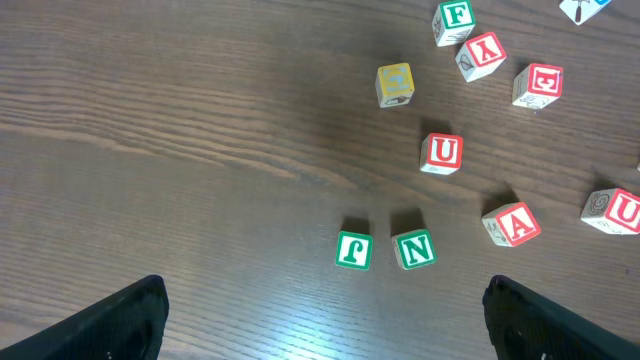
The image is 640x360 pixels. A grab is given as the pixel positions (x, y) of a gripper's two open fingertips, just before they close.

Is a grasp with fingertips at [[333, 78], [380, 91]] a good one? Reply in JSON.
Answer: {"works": false, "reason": "finger_hits_object"}

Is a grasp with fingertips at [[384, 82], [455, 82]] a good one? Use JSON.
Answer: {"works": false, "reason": "finger_hits_object"}

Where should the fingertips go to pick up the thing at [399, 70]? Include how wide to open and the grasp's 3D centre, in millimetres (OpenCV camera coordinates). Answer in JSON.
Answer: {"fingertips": [[366, 94], [417, 85]], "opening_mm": 53, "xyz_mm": [72, -93, 333]}

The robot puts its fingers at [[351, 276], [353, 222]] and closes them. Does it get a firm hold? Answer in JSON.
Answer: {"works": true}

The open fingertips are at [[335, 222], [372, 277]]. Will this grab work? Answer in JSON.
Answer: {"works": true}

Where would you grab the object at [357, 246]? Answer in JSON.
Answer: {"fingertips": [[326, 244], [380, 254]]}

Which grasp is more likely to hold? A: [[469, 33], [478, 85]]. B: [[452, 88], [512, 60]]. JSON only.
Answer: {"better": "B", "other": "blocked"}

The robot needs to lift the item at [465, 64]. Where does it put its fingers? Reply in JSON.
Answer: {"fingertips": [[448, 48], [500, 80]]}

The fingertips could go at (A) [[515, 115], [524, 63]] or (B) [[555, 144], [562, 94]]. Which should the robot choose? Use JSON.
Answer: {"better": "A", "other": "slips"}

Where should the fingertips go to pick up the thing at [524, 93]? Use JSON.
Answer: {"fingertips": [[529, 123], [536, 61]]}

